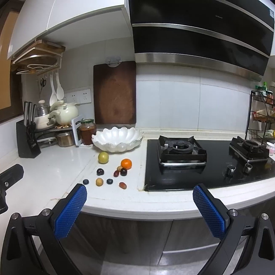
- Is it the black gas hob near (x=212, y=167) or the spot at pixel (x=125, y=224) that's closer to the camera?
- The spot at pixel (x=125, y=224).
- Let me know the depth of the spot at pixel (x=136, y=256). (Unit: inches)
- Roughly 19.1 inches.
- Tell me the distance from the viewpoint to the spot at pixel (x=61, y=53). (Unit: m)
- Roughly 0.615 metres.
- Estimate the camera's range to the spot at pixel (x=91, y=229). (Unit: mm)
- Roughly 401 millimetres.
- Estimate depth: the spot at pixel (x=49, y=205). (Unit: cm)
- Roughly 29.4 centimetres.
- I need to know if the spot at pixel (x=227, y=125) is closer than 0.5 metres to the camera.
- No.
